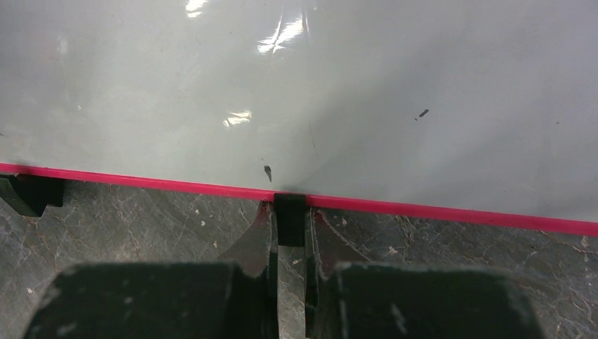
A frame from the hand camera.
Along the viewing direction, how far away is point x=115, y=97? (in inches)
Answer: Approx. 5.9 inches
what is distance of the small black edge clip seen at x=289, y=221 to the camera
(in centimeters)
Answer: Approx. 11.0 centimeters
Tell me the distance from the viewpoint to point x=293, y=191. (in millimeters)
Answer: Approx. 143 millimeters
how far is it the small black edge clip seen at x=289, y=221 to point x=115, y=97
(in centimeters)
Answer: Approx. 11.1 centimeters
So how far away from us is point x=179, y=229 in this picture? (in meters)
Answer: Approx. 0.172 meters
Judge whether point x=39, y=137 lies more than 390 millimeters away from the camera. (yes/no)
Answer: No
